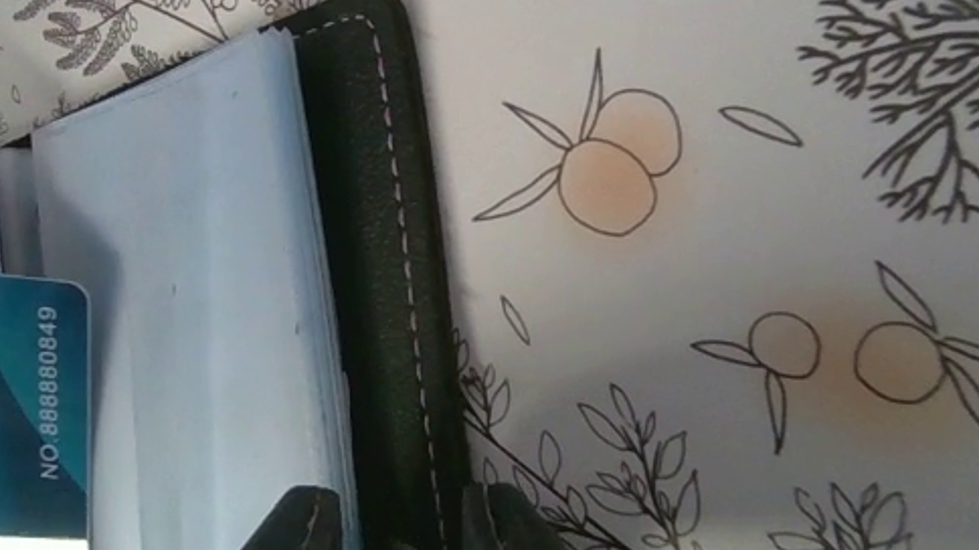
Counting only the direction the gripper points, the card holder seen at (375, 176) is ahead of the jaw tips by 0.8 inches.
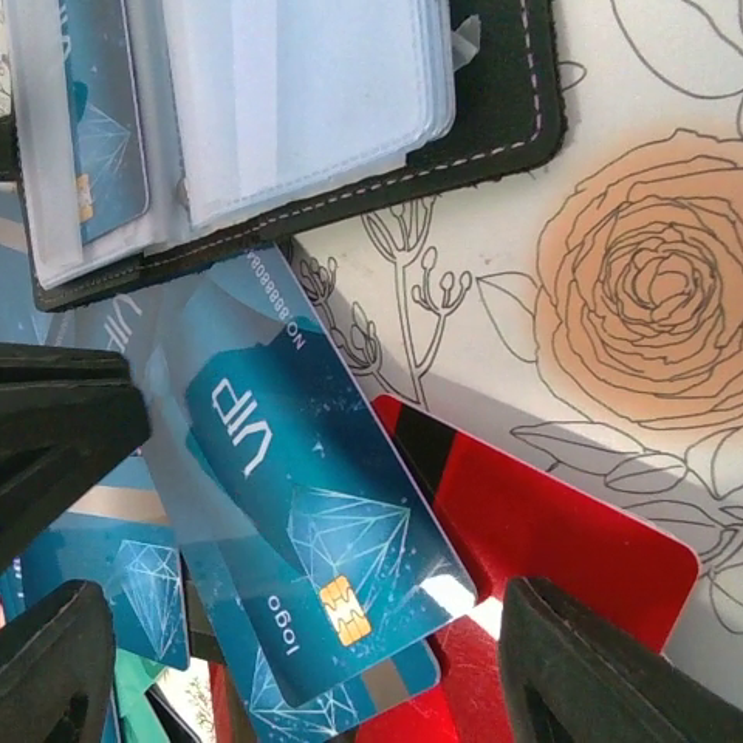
Counting only the direction the gripper points, the holder seen at (508, 93) is ahead of the jaw tips by 1.3 inches.
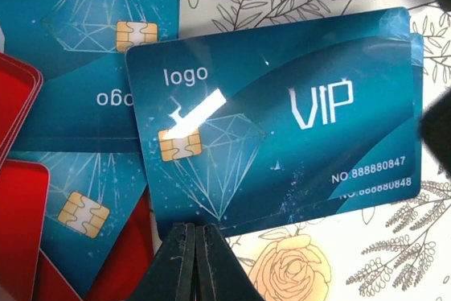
Counting only the direction the gripper points, the blue VIP card seen at (280, 118) is ahead of the jaw tips by 0.7 inches.
